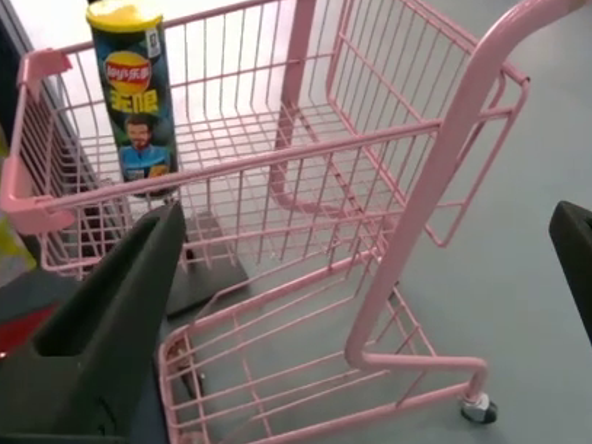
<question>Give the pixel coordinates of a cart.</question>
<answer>(447,163)</answer>
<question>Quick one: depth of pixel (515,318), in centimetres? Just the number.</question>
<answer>112.6</answer>
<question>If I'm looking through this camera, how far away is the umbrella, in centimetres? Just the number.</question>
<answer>Not in frame</answer>
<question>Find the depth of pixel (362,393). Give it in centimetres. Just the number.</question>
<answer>99.4</answer>
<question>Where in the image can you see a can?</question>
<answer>(134,89)</answer>
